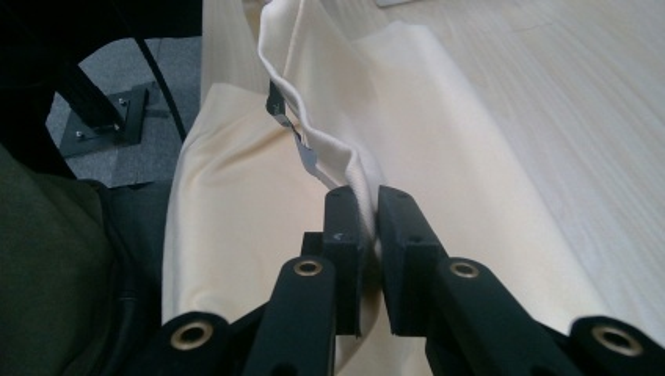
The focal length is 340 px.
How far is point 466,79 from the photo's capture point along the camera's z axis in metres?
0.301

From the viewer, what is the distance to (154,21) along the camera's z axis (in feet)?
4.017

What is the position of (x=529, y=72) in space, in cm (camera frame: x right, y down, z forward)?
(18.0, -10.5, 30.8)

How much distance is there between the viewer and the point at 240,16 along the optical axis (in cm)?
39.4

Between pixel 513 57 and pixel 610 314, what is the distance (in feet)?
0.771

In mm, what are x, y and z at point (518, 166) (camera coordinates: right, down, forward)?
(135, -15, 246)

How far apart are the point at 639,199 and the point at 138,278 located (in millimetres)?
457

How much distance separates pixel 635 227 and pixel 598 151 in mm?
64

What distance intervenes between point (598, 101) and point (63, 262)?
1.596ft

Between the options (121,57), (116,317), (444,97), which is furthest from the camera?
(121,57)

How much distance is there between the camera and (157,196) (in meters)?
0.438

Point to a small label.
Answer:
(284, 118)

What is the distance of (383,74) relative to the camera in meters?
0.315

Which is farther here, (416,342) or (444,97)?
(444,97)

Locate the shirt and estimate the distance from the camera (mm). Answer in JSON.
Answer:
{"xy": [408, 118], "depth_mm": 283}

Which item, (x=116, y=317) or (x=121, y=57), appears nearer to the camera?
(x=116, y=317)

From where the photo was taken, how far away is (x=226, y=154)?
276 mm

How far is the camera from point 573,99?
28.6cm

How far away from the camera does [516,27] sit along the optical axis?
0.346 metres
